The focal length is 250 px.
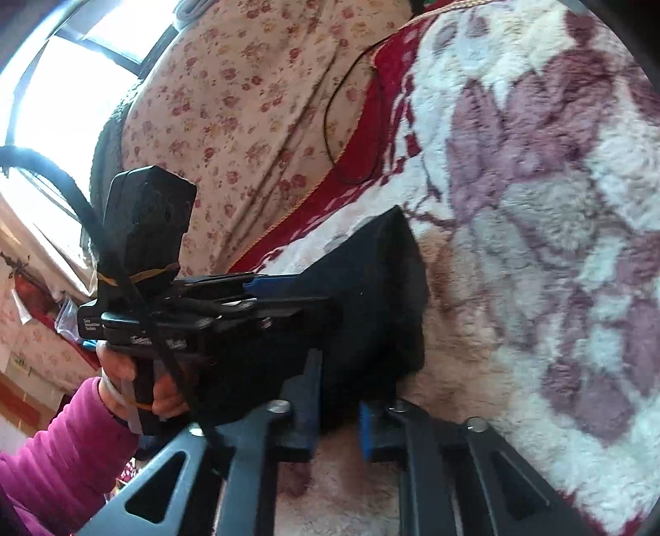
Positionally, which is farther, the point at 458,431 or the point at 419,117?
the point at 419,117

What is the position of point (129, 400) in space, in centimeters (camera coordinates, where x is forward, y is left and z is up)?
(14.3, 16.4, -8.7)

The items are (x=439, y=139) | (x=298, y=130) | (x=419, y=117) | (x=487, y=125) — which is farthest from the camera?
(x=298, y=130)

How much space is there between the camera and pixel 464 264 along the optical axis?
12.0 cm

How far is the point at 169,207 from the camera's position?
13.9 cm

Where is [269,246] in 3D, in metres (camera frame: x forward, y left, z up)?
(0.382, 0.097, 0.071)

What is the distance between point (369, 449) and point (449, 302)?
81mm

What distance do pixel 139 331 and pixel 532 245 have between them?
17.9cm

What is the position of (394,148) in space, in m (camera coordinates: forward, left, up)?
(0.230, -0.065, 0.151)

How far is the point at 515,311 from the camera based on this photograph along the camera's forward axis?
8.4 centimetres

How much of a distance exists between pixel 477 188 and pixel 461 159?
0.082ft

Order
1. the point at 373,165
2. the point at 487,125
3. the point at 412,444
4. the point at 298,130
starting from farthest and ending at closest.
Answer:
the point at 298,130 > the point at 373,165 > the point at 487,125 > the point at 412,444

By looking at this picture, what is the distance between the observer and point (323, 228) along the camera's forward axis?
0.857 feet

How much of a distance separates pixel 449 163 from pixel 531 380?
5.43 inches

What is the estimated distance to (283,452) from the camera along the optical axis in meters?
0.065

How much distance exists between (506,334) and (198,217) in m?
0.544

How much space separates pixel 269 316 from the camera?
0.127 meters

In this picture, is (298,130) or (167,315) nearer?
(167,315)

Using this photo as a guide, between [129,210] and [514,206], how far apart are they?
18.9cm

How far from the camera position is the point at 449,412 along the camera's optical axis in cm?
8.8

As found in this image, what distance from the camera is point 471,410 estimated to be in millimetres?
82

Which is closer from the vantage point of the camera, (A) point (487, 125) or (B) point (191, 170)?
(A) point (487, 125)

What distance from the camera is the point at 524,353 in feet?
0.243
